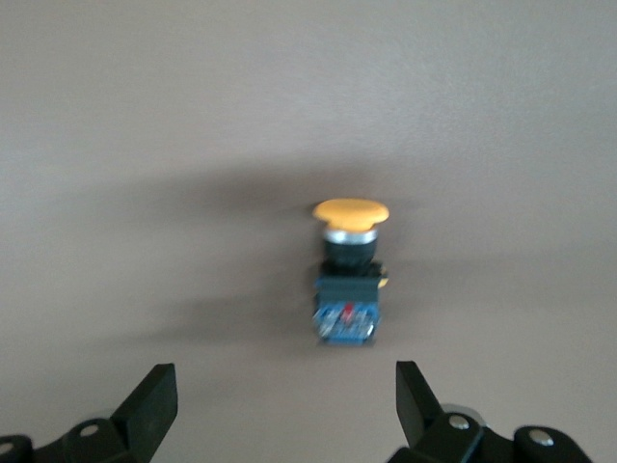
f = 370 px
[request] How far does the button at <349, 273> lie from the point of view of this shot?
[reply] The depth is 8.3 in.
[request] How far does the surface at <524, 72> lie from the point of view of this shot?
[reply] The depth is 8.1 in.
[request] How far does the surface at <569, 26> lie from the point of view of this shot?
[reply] The depth is 7.9 in.
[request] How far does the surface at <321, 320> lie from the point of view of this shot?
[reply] The depth is 8.4 in.
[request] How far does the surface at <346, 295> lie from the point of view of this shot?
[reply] The depth is 8.3 in.
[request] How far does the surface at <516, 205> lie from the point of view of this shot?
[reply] The depth is 8.8 in.
